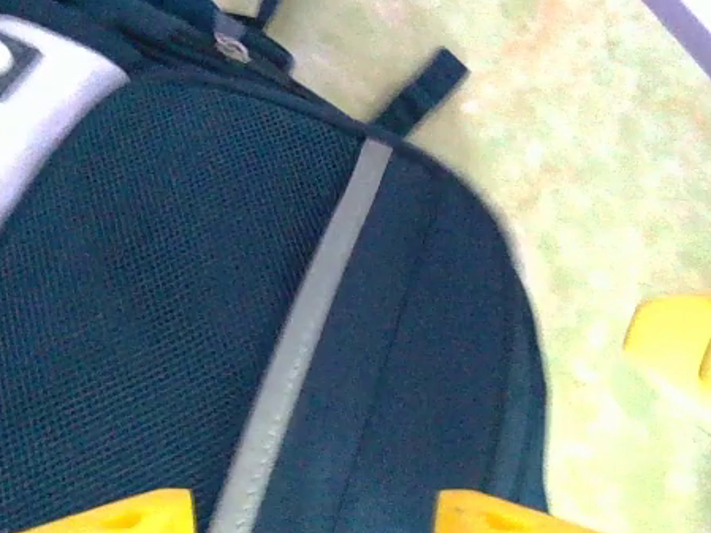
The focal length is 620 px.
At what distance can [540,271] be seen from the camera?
401 millimetres

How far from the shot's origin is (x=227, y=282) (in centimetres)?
19.8

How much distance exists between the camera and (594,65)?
0.474 m

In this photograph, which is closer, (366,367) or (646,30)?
(366,367)

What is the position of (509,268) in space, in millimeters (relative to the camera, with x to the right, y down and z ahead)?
(57, 1, 237)

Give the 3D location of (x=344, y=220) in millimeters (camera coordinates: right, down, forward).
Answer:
(-4, -16, 214)

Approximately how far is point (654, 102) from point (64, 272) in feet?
1.487

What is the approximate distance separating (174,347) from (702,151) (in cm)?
45.3

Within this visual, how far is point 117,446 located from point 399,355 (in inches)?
3.64

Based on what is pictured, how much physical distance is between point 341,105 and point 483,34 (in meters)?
0.131

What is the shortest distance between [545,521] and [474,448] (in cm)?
13.2

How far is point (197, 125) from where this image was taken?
214 mm

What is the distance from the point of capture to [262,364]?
7.59 inches

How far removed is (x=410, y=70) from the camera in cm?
40.9

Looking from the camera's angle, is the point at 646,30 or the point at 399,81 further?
the point at 646,30

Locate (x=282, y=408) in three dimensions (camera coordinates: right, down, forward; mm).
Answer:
(-22, 43, 185)

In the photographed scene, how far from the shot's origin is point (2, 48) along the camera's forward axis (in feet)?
0.696

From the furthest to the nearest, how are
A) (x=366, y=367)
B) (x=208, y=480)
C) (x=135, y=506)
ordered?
1. (x=366, y=367)
2. (x=208, y=480)
3. (x=135, y=506)

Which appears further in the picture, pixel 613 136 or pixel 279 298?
pixel 613 136

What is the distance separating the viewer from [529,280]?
0.395 meters

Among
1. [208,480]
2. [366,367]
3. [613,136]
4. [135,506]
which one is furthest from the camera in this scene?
[613,136]

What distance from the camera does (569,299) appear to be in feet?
1.320

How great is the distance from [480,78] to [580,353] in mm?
192
